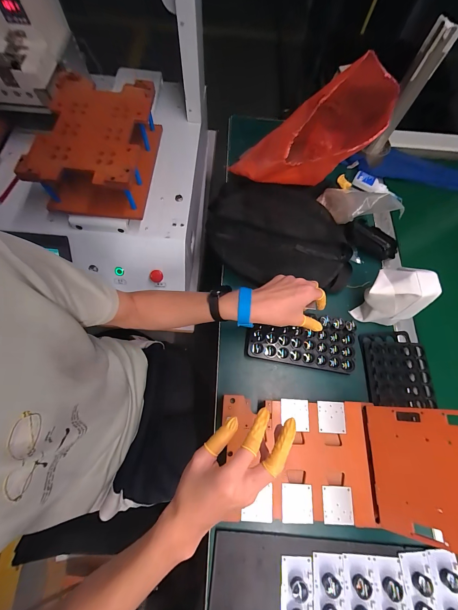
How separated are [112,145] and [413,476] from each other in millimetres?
722

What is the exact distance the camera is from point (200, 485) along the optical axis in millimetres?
276

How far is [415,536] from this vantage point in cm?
33.0

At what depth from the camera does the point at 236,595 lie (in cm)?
36.3

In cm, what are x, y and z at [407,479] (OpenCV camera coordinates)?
(24.9, 24.2, 35.3)

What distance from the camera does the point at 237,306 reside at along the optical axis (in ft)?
1.279

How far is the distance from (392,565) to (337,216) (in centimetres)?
60.0

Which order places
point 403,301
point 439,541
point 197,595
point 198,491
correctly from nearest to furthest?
point 198,491 < point 439,541 < point 403,301 < point 197,595

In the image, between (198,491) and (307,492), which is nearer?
(198,491)

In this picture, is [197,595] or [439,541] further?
[197,595]

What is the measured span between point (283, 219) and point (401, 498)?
49.4 centimetres

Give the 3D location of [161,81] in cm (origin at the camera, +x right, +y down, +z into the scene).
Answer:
(-19.0, -63.0, 73.2)

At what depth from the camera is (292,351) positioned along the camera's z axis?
1.528ft

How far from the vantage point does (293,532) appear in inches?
15.21

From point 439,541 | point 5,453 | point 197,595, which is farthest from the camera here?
point 197,595

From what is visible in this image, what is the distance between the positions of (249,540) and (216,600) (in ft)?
0.291

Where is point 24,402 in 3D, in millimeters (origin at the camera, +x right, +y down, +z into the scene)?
(-199, 95, 251)

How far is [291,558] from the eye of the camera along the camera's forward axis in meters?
0.372

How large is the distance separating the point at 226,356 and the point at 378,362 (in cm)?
28.3

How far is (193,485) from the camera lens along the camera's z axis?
0.924ft

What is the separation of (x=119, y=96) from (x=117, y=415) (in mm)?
621

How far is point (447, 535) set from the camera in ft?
1.020

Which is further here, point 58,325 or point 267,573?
point 267,573
